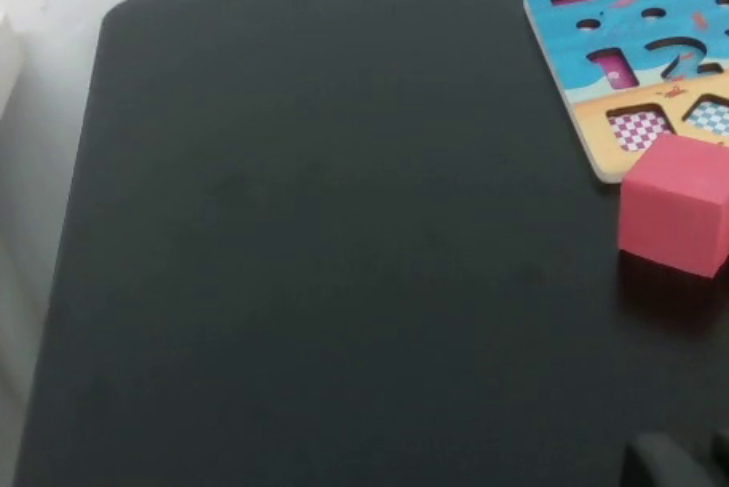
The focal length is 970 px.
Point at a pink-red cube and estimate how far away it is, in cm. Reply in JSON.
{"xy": [688, 192], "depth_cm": 36.6}
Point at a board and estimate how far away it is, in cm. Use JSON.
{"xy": [677, 47], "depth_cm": 50.4}
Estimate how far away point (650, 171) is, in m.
0.378
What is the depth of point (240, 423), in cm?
35.0
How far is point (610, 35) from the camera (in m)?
0.520
